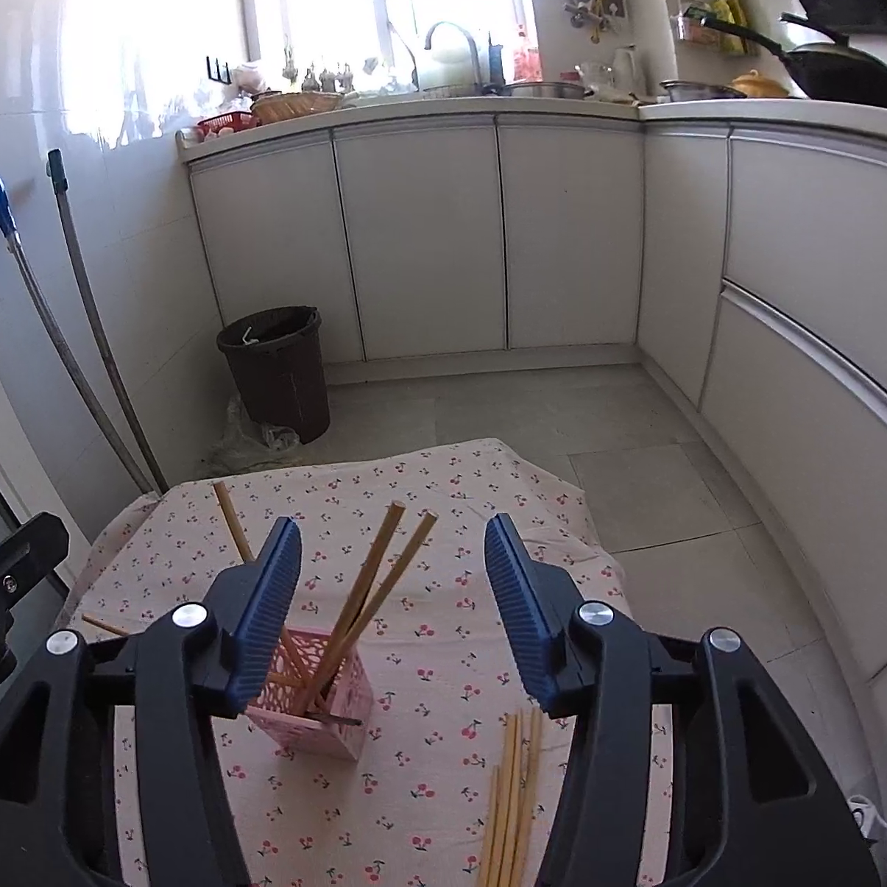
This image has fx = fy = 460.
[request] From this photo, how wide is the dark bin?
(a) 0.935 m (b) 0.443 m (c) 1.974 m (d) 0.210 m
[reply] d
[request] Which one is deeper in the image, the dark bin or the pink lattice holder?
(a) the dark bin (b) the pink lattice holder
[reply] a
